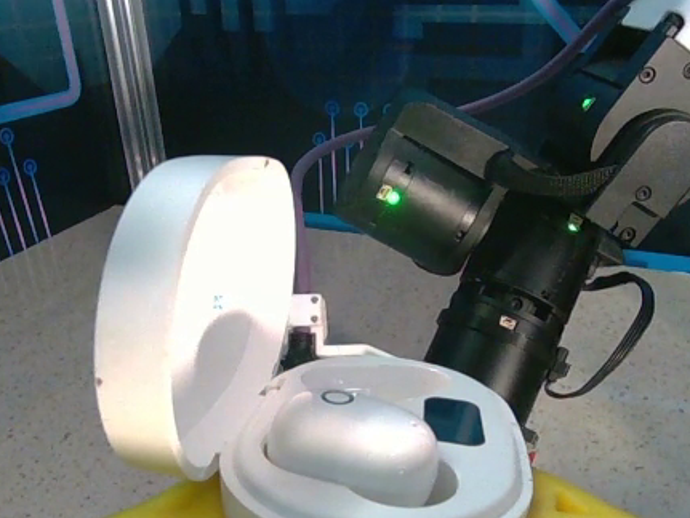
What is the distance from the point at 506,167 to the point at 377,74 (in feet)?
1.602

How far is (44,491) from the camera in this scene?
0.372 metres

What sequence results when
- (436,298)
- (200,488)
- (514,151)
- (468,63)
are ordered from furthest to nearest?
(468,63) → (436,298) → (514,151) → (200,488)

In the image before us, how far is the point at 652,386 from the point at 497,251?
23.6 centimetres

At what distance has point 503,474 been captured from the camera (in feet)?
0.237

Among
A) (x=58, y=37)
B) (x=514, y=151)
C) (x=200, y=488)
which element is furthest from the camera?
(x=58, y=37)

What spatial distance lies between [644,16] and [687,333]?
1.074ft

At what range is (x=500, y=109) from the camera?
67.7 cm

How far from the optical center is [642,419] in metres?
0.406

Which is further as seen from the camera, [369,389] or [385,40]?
[385,40]

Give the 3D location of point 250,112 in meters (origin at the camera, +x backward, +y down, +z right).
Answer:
(-0.797, -0.183, -0.118)

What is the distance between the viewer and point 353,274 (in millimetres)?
628

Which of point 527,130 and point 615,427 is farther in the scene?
point 527,130

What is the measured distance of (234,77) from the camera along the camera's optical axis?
2.579 ft

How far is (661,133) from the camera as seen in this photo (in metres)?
0.238

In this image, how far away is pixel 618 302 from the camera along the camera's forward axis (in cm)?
55.5

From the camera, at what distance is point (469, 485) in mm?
70

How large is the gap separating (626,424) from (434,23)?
459mm

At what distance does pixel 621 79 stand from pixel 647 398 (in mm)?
264

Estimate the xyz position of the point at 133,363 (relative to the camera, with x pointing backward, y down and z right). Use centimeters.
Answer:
(-6.0, 1.0, -2.0)

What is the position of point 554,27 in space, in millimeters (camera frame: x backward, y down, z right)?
(-628, -232, 211)
